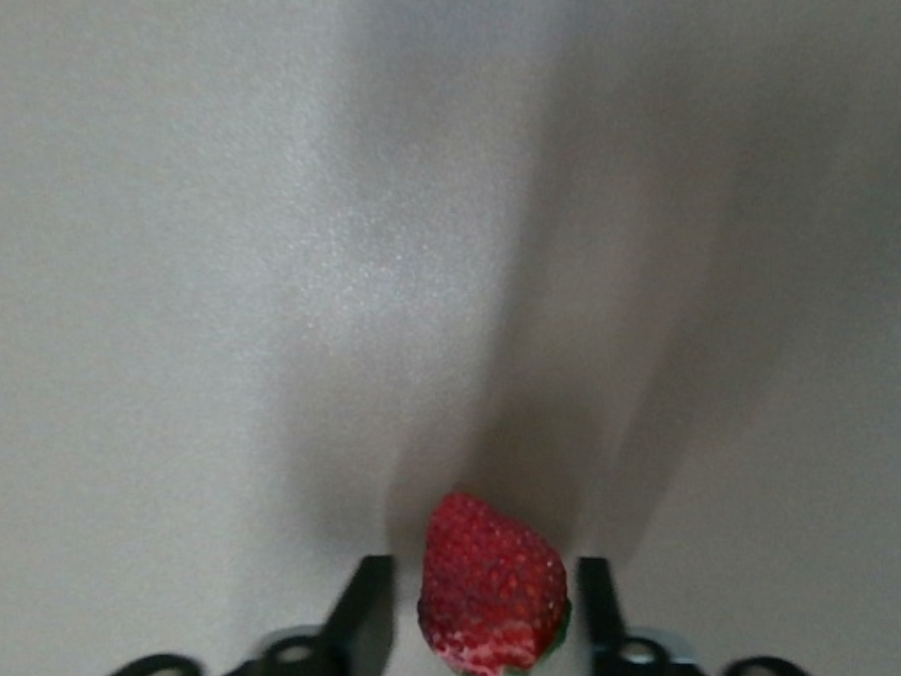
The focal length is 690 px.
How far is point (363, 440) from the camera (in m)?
0.15
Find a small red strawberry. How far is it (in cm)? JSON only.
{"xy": [494, 607], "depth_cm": 13.4}
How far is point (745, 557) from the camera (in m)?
0.15
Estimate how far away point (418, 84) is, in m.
0.13
